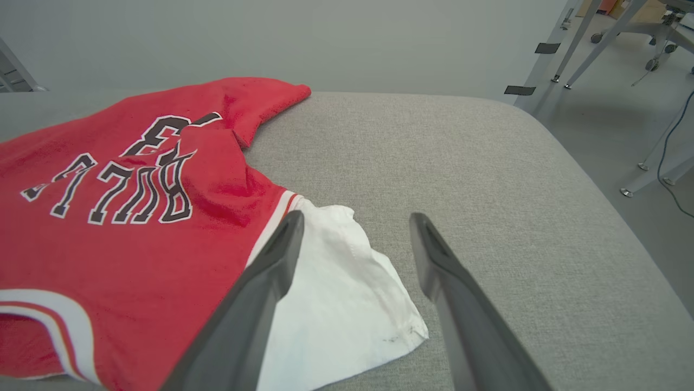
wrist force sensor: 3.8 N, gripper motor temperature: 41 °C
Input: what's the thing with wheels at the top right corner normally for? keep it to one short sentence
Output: it looks like the wheeled base of a chair or other furniture, and the wheels let it roll around the floor.
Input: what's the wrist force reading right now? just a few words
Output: 3.8 N
Input: Estimate depth: the point at (243, 107). Answer in a sentence.
Output: The z-distance from the camera to the point at (243, 107) is 32.0 centimetres.
Input: Say how much deeper the point at (598, 112) sits than the point at (372, 219). Answer in a sentence.
Output: The extra depth of the point at (598, 112) over the point at (372, 219) is 92.3 centimetres.
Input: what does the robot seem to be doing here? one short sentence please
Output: it seems to be handling or folding clothes laid out on a grey surface.
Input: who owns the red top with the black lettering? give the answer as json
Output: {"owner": null, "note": "can't tell from the photo"}
Input: Compared to the point at (347, 278), how much farther from the lens is the floor at (623, 136)? Answer in a sentence.
Output: The depth offset of the floor at (623, 136) relative to the point at (347, 278) is 83.5 centimetres.
